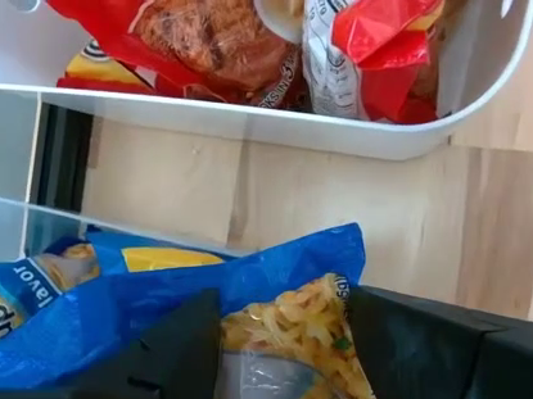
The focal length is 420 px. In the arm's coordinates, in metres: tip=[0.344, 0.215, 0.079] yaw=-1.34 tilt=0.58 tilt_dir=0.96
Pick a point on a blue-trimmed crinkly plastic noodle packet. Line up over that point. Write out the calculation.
Blue-trimmed crinkly plastic noodle packet: at (274, 340)
Spot straight below the gripper: (285, 307)
Offset right in the picture ≈ 0.001 m
Offset up in the picture ≈ -0.008 m
Picture right, in the arm's axes = (cos(yaw), sin(yaw)) = (cos(-1.34), sin(-1.34)) = (0.229, -0.973)
Picture up, in the arm's axes = (-sin(yaw), cos(yaw)) = (0.973, 0.229)
Move = offset right × picture right + offset up × picture up = 0.001 × (0.229, -0.973) + (-0.008) × (0.973, 0.229) = (-0.008, -0.003) m
Goal = tip + move = (0.344, 0.215) + (-0.008, -0.003) = (0.336, 0.212) m
Distance to move = √((-0.008)² + (-0.003)²) = 0.009 m
Lined up before moving (within 0.02 m)? 0.009 < 0.02, so yes
